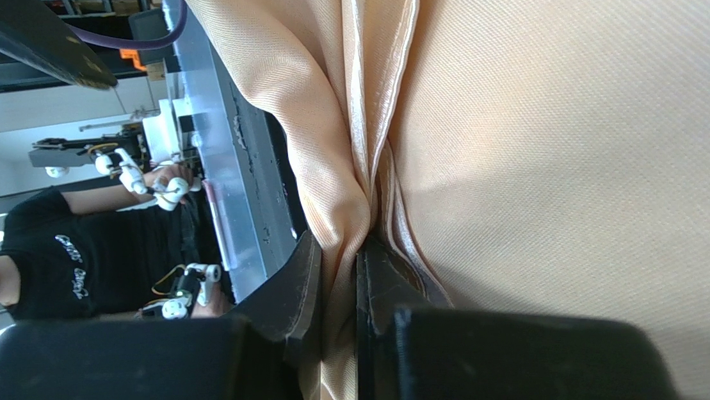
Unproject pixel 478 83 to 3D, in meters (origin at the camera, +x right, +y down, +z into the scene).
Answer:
(0.026, -0.025, 0.087)

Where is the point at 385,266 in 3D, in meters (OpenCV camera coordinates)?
(0.008, 0.017, 0.107)

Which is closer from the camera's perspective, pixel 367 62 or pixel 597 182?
pixel 597 182

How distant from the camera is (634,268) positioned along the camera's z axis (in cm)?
6.6

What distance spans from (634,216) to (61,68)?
0.446 ft

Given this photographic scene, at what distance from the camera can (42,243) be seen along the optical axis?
938 mm

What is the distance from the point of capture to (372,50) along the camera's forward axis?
0.374 ft

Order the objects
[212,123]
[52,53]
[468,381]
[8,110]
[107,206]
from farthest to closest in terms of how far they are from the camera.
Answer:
[8,110] > [107,206] > [212,123] > [52,53] > [468,381]

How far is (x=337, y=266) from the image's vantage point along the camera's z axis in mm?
123

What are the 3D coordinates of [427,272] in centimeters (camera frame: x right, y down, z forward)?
(2.0, 2.1, 11.9)

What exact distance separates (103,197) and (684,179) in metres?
1.249

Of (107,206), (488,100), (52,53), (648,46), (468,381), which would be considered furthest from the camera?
(107,206)

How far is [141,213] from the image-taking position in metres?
1.075

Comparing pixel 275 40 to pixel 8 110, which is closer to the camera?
pixel 275 40

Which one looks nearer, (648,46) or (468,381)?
(468,381)

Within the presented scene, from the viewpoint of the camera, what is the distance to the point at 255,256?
16.02 inches

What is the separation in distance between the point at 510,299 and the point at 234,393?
2.78 inches

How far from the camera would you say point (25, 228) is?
3.167ft

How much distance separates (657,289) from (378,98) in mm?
78

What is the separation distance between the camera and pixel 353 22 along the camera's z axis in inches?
4.29

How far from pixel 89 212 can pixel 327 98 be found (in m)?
1.158

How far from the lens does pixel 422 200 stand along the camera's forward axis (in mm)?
116

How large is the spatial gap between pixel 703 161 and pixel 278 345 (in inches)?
2.34
